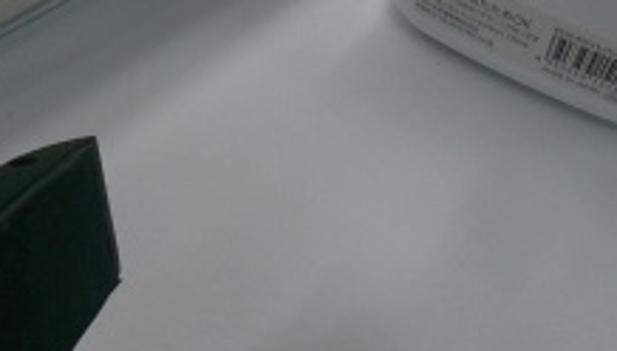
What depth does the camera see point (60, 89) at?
19 centimeters or so.

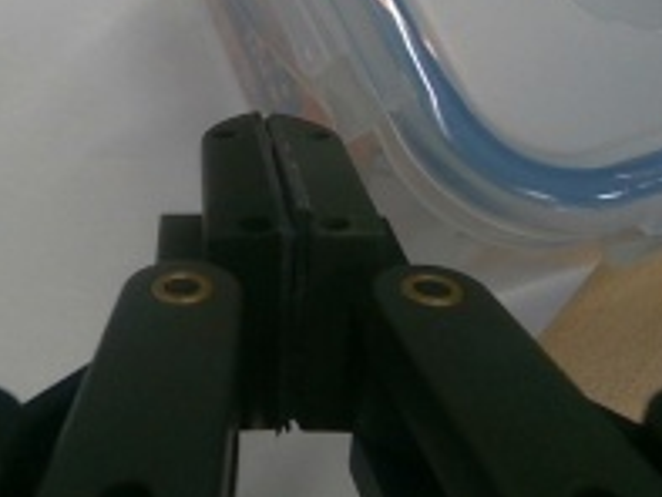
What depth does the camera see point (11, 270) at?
13 centimeters or so.

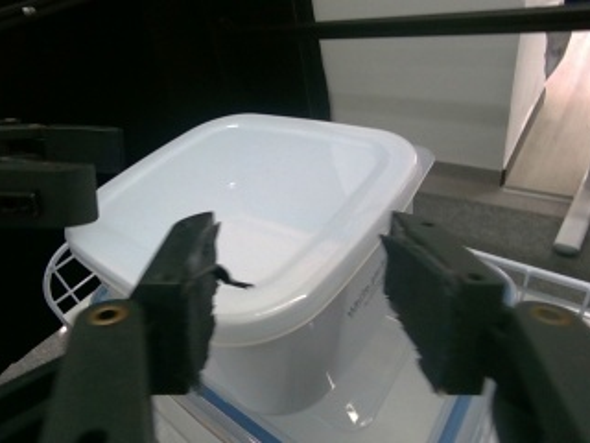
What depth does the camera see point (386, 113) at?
171 centimeters or so.

